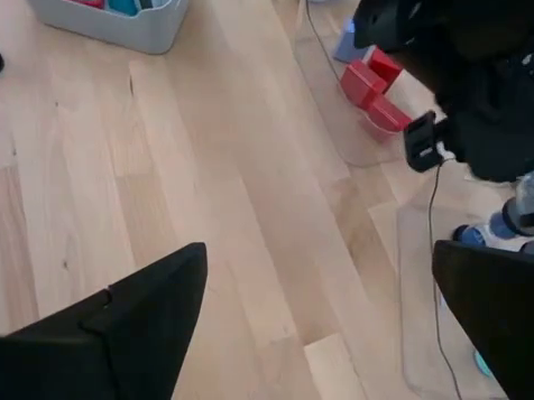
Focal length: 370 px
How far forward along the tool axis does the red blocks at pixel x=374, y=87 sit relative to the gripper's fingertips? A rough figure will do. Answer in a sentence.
Moving straight along its axis, the tool tip reaches the level of the red blocks at pixel x=374, y=87 after 16 in.
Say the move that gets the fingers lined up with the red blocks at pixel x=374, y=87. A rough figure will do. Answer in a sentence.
To point right at the red blocks at pixel x=374, y=87, I need to shift 4 in right and 1 in up.
